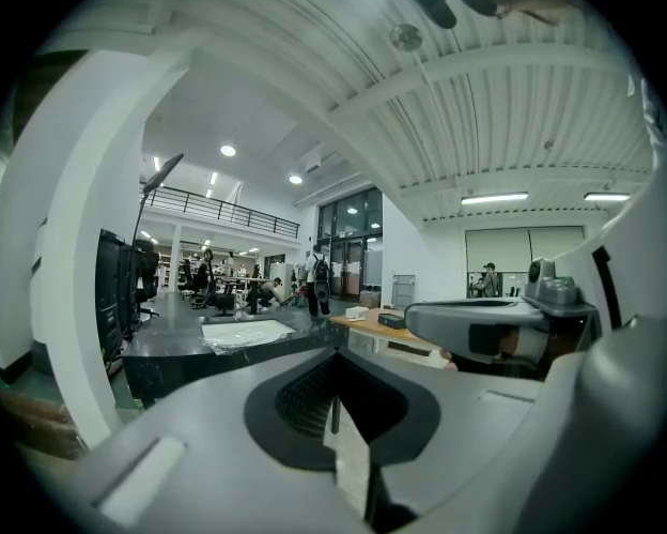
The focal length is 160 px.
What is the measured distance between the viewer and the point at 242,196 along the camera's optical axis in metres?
5.941

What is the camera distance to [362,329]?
1.324 meters

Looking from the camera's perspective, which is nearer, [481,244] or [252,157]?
[481,244]

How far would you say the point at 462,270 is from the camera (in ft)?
11.391

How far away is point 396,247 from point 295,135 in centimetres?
475.3

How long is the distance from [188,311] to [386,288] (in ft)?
16.204

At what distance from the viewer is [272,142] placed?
4.469 m

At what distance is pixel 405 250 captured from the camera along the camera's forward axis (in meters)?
4.483

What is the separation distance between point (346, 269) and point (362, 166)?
4.451 m

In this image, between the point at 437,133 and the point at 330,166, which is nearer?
the point at 437,133

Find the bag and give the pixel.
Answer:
(247,334)

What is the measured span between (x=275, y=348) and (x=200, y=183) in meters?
7.668

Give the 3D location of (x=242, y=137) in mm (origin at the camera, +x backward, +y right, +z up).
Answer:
(-4056, -3002, 4266)

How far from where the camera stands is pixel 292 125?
3.829 metres

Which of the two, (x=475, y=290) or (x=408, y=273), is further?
(x=408, y=273)

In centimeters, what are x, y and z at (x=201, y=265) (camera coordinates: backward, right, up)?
(-370.7, -360.9, 3.6)

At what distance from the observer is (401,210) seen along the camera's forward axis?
3061 millimetres

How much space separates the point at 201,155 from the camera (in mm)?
4206
